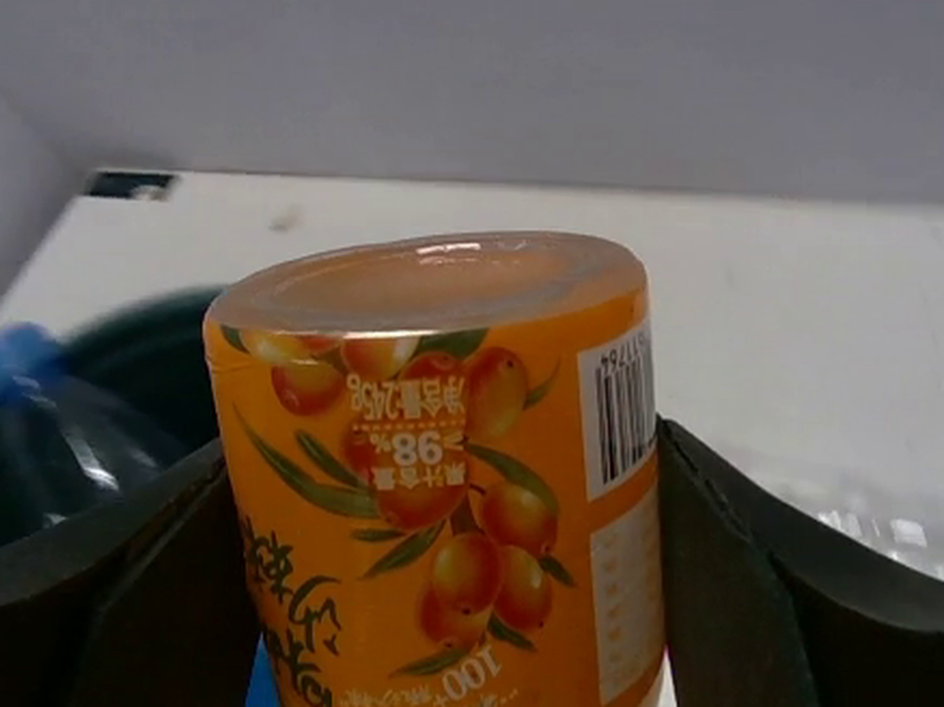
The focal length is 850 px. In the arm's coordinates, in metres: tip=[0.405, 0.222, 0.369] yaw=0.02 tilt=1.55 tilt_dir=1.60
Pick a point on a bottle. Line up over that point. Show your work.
Bottle: pixel (429, 460)
Going straight down, the gripper lands at: (469, 436)
Gap right in the picture ≈ 0.009 m (measured parallel to the ground, though from here the point appears left of the landing spot)
Gap up in the picture ≈ -0.029 m
Picture right, in the arm's axes = (cos(yaw), sin(yaw)) = (cos(0.02), sin(0.02)) = (1.000, 0.020)
Picture up, in the arm's axes = (-sin(yaw), cos(yaw)) = (-0.020, 1.000)
Move = gap right × picture right + gap up × picture up = 0.009 × (1.000, 0.020) + (-0.029) × (-0.020, 1.000) = (0.010, -0.029) m
Goal = tip + move = (0.405, 0.222) + (0.010, -0.029) = (0.415, 0.193) m
Distance to move = √(0.010² + (-0.029)²) = 0.031 m
Lined up to begin with (within 0.02 m)? 0.031 ≥ 0.02, so no
